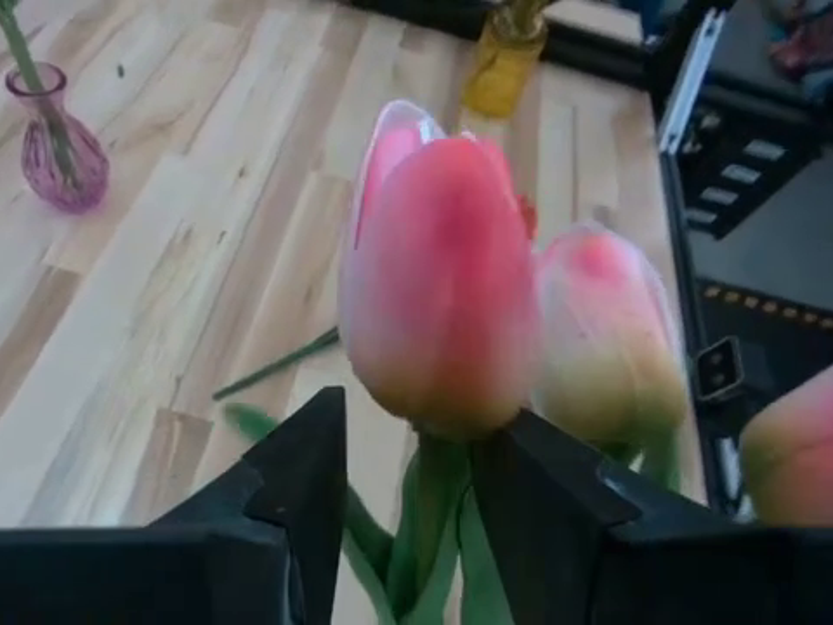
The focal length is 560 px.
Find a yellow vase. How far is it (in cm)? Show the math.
Location: (505, 65)
Edge pixels: (478, 43), (533, 67)
Apparent span = sqrt((533 - 478)^2 + (67 - 43)^2) = 60 px
Real span: about 6.3 cm
Depth = focal length * real span / apparent span = 560 * 6.3 / 60 = 58.8 cm
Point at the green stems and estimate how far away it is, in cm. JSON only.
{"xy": [429, 511], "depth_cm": 10.9}
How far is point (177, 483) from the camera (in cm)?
36.2
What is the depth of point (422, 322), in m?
0.084
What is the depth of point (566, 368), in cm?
10.4
